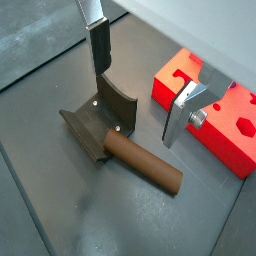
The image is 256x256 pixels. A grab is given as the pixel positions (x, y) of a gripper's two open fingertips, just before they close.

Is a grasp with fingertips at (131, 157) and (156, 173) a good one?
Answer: No

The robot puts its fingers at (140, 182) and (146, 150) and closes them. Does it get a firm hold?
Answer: Yes

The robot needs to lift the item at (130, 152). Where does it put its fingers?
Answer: [[134, 180], [145, 146]]

